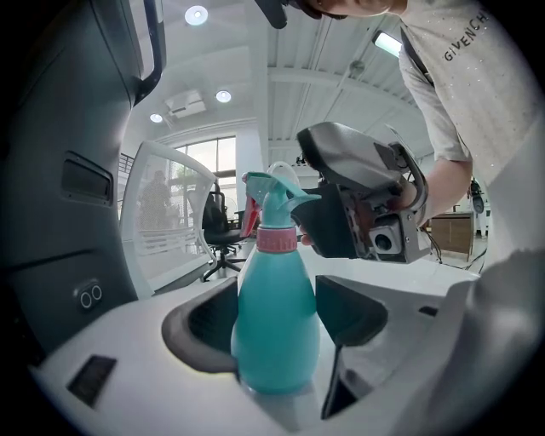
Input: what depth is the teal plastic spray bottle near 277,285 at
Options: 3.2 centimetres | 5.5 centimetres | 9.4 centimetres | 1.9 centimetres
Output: 9.4 centimetres
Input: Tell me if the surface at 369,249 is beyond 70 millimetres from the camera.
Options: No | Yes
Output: Yes
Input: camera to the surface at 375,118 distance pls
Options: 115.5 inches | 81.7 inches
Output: 81.7 inches
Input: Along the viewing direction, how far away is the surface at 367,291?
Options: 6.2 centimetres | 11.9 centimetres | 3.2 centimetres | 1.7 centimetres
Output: 6.2 centimetres
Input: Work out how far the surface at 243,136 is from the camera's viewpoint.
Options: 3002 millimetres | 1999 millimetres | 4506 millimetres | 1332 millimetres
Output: 4506 millimetres
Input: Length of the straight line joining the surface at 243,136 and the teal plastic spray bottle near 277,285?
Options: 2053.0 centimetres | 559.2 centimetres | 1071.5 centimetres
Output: 559.2 centimetres
